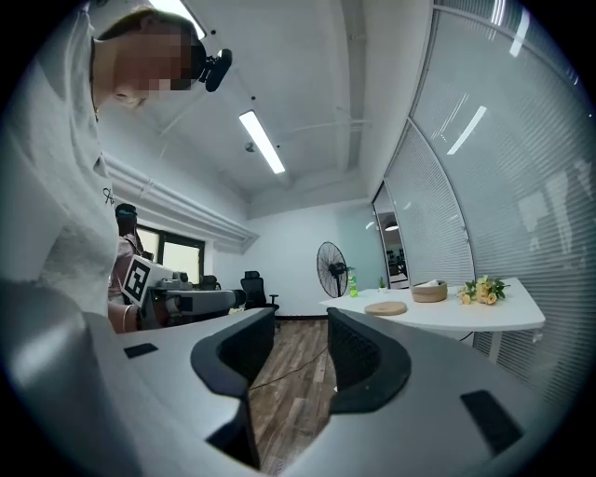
Q1. Find the depth of the surface at (279, 323). Use cm. Round it. Don't use digits.
A1. two hundred sixty-one centimetres

Q2. depth check: the surface at (408, 203) beyond the surface at (233, 152)?
A2. no

Q3. What is the distance between the camera and the surface at (322, 161) in cm? Round it. Don't use digits.
A3. two hundred ninety-nine centimetres

Q4. So which is further, the surface at (282, 304) or the surface at (177, 250)?
A4. the surface at (282, 304)

Q5. What's the spatial distance between the surface at (233, 152) and the surface at (177, 250) in cm? Round it. Don't use digits.
A5. two hundred five centimetres

